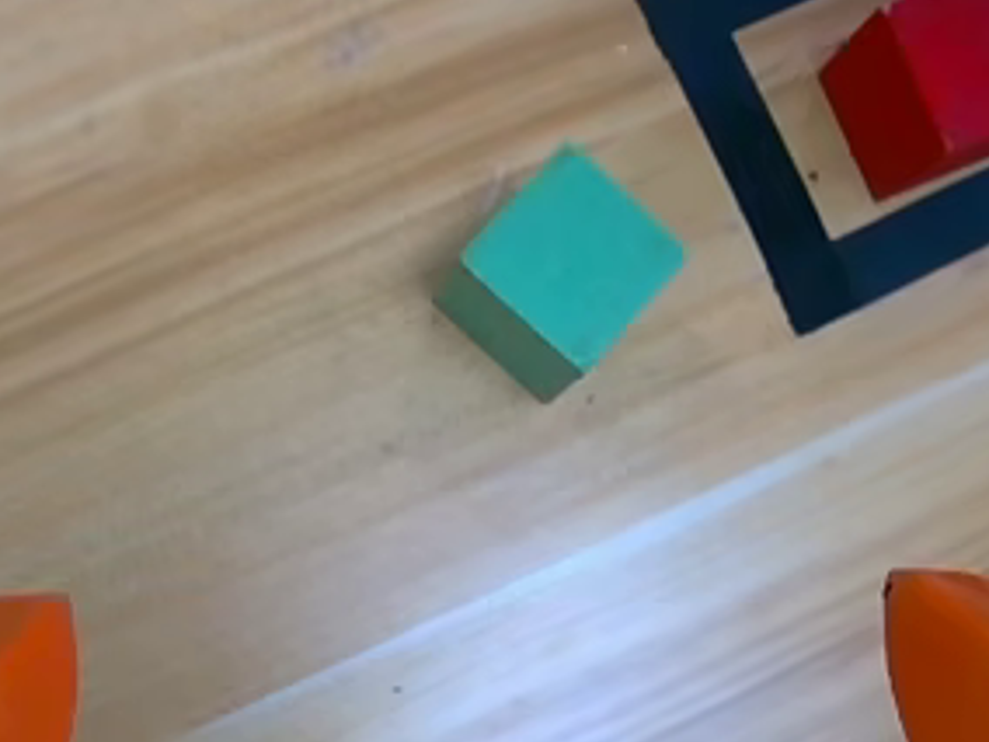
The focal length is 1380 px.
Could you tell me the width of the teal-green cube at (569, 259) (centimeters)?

5.1

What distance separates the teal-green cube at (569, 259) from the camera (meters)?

0.318

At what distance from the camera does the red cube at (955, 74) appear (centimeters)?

33.3

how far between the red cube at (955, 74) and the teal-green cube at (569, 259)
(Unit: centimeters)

11.0

